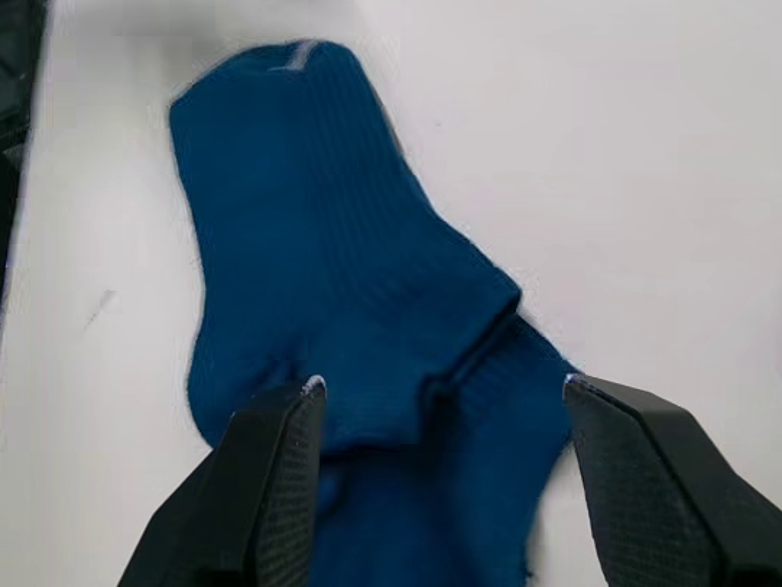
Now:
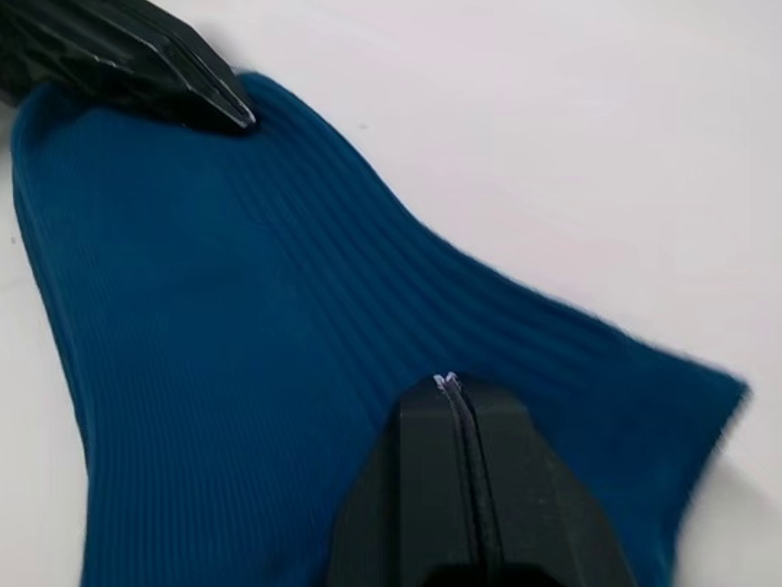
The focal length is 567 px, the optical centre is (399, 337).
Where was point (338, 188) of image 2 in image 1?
[405, 190]
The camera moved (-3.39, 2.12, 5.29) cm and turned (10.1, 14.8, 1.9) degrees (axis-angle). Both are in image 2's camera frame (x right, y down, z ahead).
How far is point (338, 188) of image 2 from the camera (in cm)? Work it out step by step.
Match in image 1: (405, 190)
Lens distortion: small
Corrected for the turn = (405, 190) rotated by (-10.1, -14.8, -1.9) degrees = (254, 293)
Shift in y = 293 - 188 = 105 px
Pixels from centre = 293 - 337 = -44 px
Depth = (focal length × move down - pixels from centre × move ahead) / shift = (567 × 2.12 - (-44) × 5.29) / 105 = (1202.04 - (-232.76)) / 105 = 1434.8 / 105 = 13.7 cm
